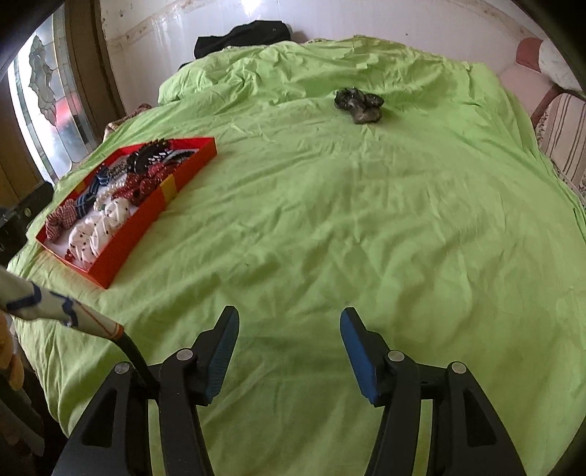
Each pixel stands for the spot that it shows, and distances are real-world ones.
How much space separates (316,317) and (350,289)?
0.03 meters

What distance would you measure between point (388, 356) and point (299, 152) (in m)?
0.27

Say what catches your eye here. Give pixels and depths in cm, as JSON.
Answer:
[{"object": "wrinkled green bed", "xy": [366, 227], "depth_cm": 19.1}]

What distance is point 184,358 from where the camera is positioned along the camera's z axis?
2.78 inches

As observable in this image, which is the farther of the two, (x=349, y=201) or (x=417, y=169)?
(x=417, y=169)

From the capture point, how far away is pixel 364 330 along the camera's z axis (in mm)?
92

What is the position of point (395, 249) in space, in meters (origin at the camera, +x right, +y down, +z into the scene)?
(0.089, -0.002, 0.173)

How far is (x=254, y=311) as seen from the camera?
145 millimetres

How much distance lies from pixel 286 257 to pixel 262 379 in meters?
0.09

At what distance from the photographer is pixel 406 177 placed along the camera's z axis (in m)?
0.24

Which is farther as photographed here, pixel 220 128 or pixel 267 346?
pixel 220 128

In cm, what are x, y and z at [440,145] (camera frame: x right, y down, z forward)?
(26.7, -18.9, 29.7)

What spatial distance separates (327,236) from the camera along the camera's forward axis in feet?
0.61

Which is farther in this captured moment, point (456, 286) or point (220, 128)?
point (220, 128)

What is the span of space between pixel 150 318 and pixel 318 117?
0.42 metres

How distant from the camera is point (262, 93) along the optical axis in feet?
1.47

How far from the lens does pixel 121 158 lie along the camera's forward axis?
350mm

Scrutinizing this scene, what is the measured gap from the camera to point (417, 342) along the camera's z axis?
0.386 feet
